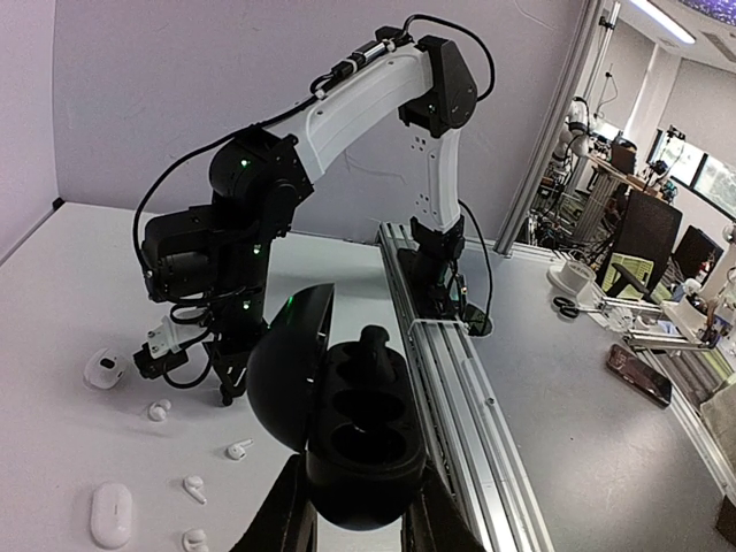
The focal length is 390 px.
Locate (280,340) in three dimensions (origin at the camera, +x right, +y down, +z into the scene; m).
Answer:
(-0.018, 0.017, 0.089)

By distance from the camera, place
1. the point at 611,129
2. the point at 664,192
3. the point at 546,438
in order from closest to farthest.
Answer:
the point at 546,438, the point at 664,192, the point at 611,129

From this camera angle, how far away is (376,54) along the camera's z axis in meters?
0.35

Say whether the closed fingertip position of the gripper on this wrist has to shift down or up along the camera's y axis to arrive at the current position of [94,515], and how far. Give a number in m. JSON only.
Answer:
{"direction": "down", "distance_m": 0.172}

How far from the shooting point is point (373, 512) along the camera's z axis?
0.06 metres

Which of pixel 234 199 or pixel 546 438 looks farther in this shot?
pixel 546 438

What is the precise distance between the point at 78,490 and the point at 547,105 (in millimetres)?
1004

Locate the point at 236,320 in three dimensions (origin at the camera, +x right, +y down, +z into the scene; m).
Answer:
(-0.117, 0.049, 0.364)

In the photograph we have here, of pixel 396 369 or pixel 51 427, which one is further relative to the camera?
pixel 51 427

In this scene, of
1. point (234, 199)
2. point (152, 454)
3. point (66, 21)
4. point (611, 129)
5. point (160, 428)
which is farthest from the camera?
point (611, 129)

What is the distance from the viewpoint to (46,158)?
62.5 cm

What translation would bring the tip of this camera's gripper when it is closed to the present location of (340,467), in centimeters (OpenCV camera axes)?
(-0.3, -1.9, -3.1)

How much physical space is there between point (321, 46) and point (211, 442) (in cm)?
64.7

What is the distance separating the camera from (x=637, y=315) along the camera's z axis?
2.621 ft

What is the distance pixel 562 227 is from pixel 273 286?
3191mm

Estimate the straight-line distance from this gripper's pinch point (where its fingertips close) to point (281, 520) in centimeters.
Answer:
3.3

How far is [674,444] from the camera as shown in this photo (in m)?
0.48

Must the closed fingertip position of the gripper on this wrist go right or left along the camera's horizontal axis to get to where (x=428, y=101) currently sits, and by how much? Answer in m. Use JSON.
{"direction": "right", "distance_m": 0.080}

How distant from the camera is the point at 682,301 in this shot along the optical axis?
79.2cm

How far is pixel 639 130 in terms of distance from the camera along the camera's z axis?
3709 mm

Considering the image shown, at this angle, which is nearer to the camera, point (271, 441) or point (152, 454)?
point (152, 454)

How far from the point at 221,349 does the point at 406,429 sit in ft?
1.08

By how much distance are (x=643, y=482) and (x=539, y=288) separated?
19.27 inches

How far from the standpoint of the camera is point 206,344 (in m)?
0.38

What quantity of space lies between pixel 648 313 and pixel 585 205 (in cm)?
256.8

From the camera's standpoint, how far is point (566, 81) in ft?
2.23

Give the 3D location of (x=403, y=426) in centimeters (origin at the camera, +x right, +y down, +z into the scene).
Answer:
(0.9, 3.2, 7.5)
